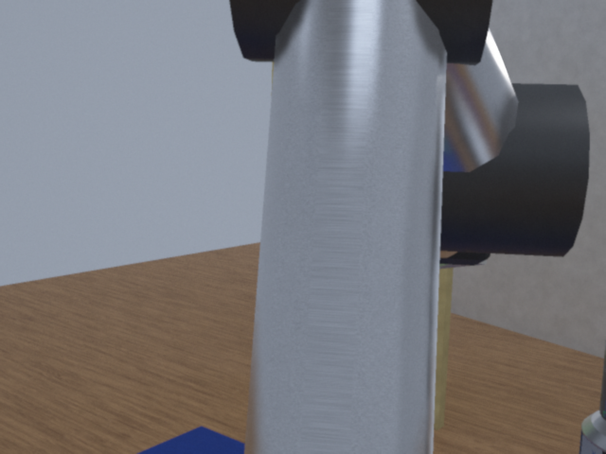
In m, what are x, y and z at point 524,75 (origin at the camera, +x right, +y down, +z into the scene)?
(1.169, -0.804, 3.752)

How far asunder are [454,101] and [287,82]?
0.245 feet

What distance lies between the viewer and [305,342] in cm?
20.8

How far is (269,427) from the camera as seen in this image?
211mm

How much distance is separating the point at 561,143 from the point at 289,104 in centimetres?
12.6

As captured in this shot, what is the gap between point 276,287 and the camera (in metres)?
0.22

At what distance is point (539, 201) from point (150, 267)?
5.20m

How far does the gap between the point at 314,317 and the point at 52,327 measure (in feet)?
12.48

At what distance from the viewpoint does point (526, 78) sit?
374.0cm

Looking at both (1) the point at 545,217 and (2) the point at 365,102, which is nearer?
(2) the point at 365,102

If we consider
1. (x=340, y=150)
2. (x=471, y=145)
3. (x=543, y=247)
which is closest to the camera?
(x=340, y=150)

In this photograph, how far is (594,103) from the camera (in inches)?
135.68

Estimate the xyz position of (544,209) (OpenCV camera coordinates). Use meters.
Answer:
(0.100, -0.007, 0.295)

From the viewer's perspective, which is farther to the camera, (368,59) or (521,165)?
(521,165)

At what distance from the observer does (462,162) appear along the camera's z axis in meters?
0.29

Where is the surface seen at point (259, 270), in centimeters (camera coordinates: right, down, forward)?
(-1.4, 1.4, 23.0)

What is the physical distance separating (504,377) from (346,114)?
10.411 ft

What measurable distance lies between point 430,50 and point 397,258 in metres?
0.07

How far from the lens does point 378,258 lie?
211 mm

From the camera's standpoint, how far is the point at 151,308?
416.7 centimetres

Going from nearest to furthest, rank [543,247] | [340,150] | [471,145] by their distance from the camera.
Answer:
[340,150]
[471,145]
[543,247]

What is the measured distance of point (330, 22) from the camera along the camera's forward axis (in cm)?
22.4
